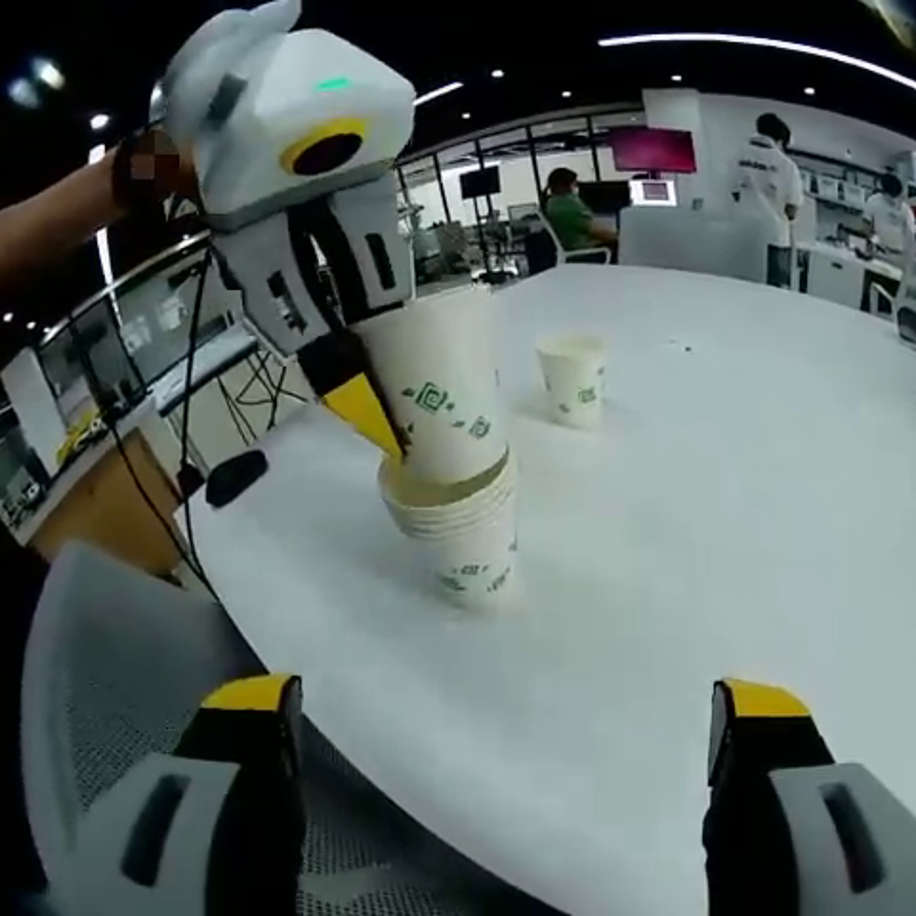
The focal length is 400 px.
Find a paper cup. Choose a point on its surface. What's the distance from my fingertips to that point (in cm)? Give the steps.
Where the fingertips would meet: at (538, 648), depth: about 12.8 cm
Paper cup: at (571, 357), depth: about 34.3 cm
Forward = object depth - fingertip depth = 34.3 - 12.8 = 21.5 cm
Right of the fingertips: about 4.8 cm
Down from the fingertips: about -16.9 cm
Total distance = sqrt(forward^2 + right^2 + down^2) = sqrt(21.5^2 + 4.8^2 + (-16.9)^2) = 27.8 cm
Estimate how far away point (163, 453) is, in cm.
176.4
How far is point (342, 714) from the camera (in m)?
0.210
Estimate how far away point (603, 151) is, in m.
3.733
